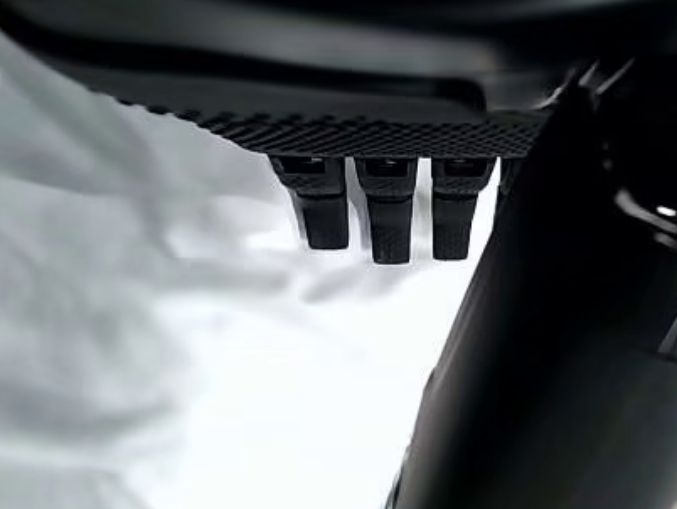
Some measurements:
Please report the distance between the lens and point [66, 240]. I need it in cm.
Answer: 21.4 centimetres from the camera.
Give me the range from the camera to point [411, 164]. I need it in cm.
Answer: I'd estimate 13.8 centimetres.
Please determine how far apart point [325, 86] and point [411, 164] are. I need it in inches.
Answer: That's roughly 3.1 inches.
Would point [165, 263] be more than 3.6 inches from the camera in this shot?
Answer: yep
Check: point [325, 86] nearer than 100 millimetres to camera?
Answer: yep
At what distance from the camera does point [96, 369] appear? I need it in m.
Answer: 0.221 metres.
